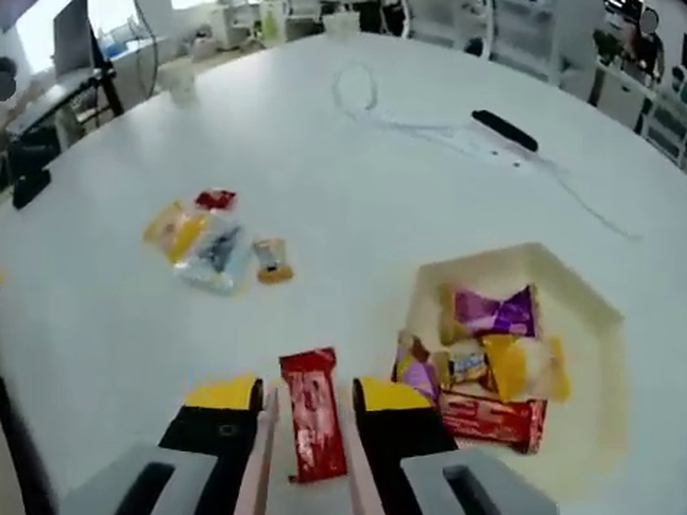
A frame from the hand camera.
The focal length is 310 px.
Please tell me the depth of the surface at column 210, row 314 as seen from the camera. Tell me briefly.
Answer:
The surface at column 210, row 314 is at a depth of 21.5 centimeters.
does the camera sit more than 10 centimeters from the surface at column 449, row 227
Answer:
yep
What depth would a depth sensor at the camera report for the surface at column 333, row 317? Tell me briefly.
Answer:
The distance between the lens and the surface at column 333, row 317 is 21.8 centimeters.
